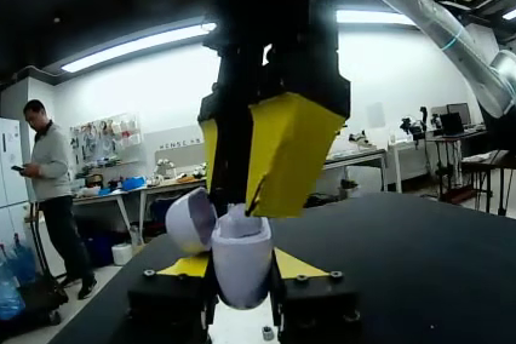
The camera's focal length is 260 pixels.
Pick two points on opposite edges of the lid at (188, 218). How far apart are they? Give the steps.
True size: about 2.3 cm
Opposite edges: (180, 197), (203, 252)
Size in pixels = sqrt((203 - 180)^2 + (252 - 197)^2) = 60 px
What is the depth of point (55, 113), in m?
3.09
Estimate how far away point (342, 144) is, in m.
2.65
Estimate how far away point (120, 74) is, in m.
3.14
